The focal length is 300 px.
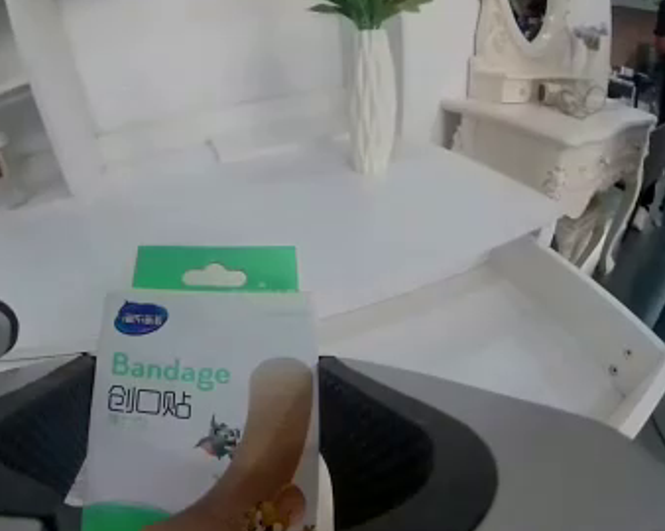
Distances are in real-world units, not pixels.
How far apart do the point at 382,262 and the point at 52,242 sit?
444 mm

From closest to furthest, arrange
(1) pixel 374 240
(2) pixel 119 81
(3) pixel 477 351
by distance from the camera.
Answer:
1. (1) pixel 374 240
2. (3) pixel 477 351
3. (2) pixel 119 81

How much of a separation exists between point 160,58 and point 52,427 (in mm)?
741

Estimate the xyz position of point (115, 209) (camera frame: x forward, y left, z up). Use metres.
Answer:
(0.381, 0.339, 0.082)

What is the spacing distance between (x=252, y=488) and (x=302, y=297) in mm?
59

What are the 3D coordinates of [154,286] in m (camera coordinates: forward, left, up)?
(0.091, 0.060, -0.009)

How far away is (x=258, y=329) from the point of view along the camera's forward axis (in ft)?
0.290

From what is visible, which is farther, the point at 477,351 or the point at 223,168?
the point at 223,168

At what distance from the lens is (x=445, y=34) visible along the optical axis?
81.3 centimetres

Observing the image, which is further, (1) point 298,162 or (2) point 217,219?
(1) point 298,162

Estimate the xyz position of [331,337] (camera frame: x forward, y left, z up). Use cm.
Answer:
(39.0, -0.1, -9.0)

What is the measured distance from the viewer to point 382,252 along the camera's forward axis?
12.94 inches

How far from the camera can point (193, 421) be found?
7.6cm

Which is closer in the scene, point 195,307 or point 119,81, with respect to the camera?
point 195,307

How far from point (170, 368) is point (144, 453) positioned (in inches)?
1.06

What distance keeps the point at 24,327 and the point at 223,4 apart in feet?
2.424

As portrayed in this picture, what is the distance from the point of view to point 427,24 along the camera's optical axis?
2.518 ft

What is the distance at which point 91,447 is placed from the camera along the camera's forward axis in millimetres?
65

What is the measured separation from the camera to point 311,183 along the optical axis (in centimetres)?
44.9

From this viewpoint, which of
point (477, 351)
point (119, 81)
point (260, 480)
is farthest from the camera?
point (119, 81)

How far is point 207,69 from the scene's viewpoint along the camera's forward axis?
0.558 metres

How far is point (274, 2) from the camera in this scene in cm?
54.0

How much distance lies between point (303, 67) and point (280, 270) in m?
0.746
